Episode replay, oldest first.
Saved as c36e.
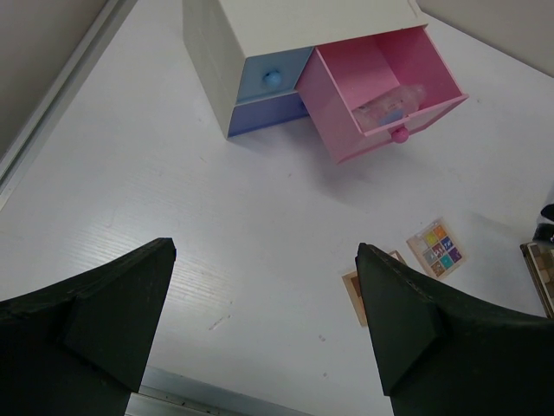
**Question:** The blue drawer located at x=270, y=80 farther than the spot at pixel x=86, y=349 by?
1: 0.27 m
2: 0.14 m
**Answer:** 1

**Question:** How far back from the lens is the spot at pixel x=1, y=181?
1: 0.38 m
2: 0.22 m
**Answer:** 1

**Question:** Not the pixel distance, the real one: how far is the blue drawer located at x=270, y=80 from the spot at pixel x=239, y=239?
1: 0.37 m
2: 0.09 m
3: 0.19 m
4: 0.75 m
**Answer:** 3

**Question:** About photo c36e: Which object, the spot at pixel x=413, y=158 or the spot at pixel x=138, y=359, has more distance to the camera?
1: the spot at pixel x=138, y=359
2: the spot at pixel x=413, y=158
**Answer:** 2

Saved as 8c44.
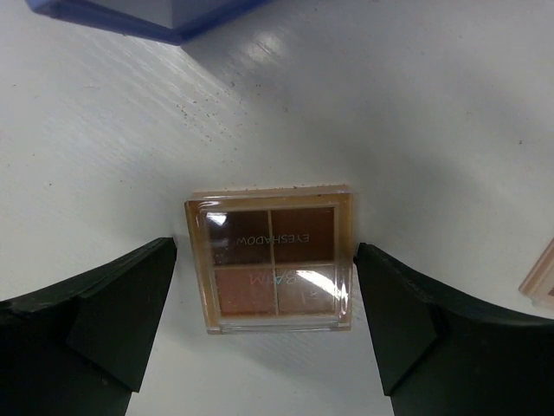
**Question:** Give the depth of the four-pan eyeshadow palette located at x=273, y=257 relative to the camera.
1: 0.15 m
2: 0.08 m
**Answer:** 1

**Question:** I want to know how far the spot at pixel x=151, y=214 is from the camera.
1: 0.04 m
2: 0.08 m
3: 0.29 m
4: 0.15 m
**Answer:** 4

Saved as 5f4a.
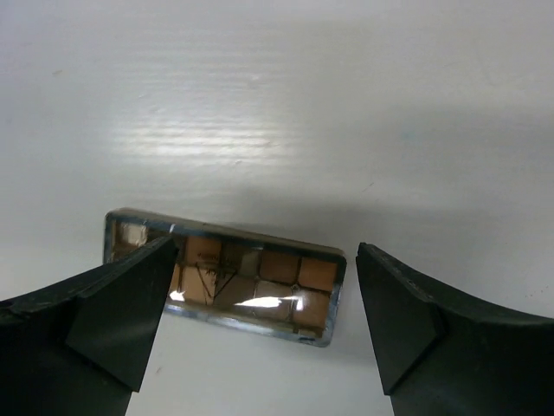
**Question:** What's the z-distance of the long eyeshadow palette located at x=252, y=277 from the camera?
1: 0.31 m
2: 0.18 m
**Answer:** 2

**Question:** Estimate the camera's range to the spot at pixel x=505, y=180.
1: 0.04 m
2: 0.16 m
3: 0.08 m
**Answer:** 2

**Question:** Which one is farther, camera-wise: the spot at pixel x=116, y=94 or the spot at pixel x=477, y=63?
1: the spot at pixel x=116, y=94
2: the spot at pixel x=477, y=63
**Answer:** 1

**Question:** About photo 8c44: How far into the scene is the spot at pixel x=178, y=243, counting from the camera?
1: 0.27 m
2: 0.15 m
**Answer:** 2

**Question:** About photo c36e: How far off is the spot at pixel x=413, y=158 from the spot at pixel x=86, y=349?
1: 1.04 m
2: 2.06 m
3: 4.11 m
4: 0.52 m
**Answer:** 4

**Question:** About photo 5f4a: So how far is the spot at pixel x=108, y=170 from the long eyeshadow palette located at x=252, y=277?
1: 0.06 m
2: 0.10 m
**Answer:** 2

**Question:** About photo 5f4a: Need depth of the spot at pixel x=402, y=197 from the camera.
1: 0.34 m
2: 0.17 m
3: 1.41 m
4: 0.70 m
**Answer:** 2

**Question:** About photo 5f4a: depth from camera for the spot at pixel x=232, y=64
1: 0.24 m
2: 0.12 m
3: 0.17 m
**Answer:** 3

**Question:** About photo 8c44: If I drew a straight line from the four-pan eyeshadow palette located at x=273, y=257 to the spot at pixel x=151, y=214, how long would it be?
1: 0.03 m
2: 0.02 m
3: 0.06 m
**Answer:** 3

